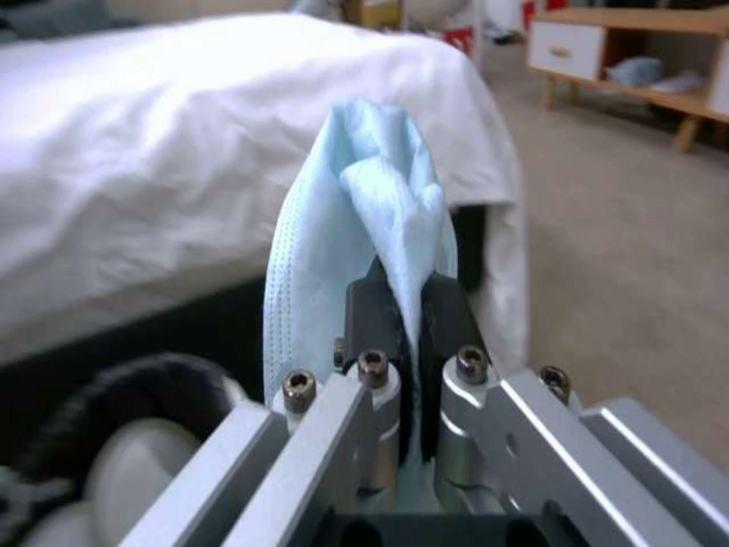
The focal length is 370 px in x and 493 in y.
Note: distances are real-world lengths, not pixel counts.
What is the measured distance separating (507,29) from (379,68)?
3.675 meters

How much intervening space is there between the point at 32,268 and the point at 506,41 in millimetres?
4001

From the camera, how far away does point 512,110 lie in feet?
7.261

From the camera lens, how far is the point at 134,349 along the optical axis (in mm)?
547

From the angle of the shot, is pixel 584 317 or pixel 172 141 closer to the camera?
pixel 172 141

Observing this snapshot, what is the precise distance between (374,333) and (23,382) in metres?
0.639

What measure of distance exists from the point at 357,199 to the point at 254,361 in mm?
556

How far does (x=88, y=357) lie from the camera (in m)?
0.525

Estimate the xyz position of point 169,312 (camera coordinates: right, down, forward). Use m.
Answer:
(-0.298, 0.049, 0.547)

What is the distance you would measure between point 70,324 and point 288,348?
51.2 cm

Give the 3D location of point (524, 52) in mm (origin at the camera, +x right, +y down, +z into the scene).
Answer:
(1385, -1448, 3292)

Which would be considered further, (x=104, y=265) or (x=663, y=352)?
(x=663, y=352)

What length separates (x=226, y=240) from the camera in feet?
1.676

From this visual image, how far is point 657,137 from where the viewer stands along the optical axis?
66.32 inches

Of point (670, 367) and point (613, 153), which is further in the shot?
point (613, 153)

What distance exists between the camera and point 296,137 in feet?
1.706

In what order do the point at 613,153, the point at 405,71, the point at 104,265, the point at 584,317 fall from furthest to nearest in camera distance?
1. the point at 613,153
2. the point at 584,317
3. the point at 405,71
4. the point at 104,265

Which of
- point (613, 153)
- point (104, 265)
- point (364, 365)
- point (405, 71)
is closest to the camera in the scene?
point (364, 365)

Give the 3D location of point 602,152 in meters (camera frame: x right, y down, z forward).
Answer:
(1.045, -0.392, 1.650)

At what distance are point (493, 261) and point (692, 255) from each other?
791mm

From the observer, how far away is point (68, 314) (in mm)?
478

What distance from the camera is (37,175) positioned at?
43.8 centimetres

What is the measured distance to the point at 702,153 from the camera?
4.968ft
